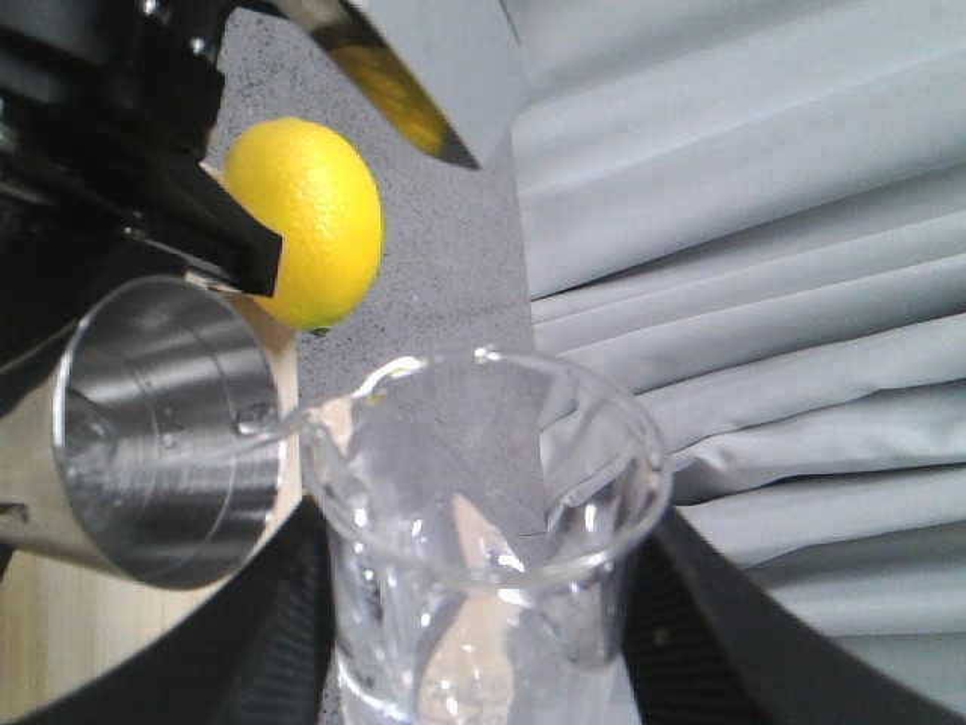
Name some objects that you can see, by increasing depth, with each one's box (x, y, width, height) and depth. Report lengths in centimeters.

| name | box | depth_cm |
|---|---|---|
| stainless steel cup | [0, 276, 284, 312] | 12.2 |
| wooden board | [0, 298, 300, 424] | 22.0 |
| yellow lemon | [222, 118, 161, 213] | 27.9 |
| gray curtain | [507, 0, 459, 710] | 59.8 |

